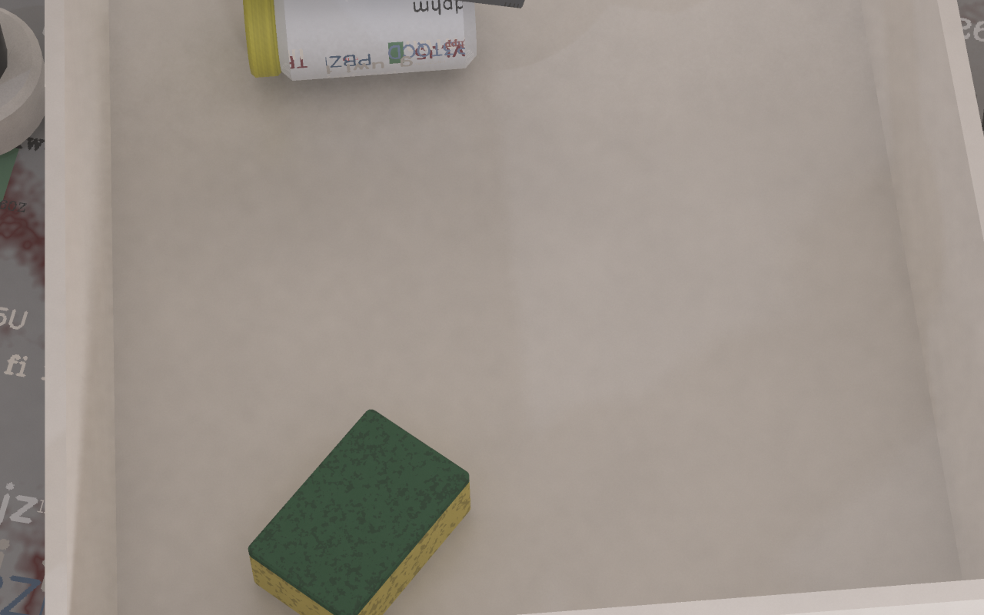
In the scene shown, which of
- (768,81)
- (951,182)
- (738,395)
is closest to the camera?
(951,182)

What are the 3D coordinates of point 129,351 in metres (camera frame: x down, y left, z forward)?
(0.021, 0.173, 1.384)

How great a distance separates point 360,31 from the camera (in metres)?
1.411

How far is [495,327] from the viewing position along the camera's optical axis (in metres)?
1.388

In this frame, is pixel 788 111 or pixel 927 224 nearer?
pixel 927 224

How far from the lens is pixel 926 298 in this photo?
1357 millimetres

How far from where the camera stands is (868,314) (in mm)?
1389

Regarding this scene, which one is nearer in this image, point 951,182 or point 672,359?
point 951,182

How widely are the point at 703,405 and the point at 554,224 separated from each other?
122 mm

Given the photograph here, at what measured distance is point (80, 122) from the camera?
1.311 metres

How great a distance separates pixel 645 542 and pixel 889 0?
29.0 cm

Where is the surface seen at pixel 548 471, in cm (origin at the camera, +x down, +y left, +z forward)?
(7.6, -2.6, 134.9)

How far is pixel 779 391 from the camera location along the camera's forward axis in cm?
136.9

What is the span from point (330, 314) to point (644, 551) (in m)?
0.194

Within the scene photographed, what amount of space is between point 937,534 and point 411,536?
24.2 cm

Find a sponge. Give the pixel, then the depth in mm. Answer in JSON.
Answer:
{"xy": [361, 523], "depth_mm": 1297}

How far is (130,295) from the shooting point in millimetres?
1400

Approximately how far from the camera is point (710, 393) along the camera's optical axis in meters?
1.369
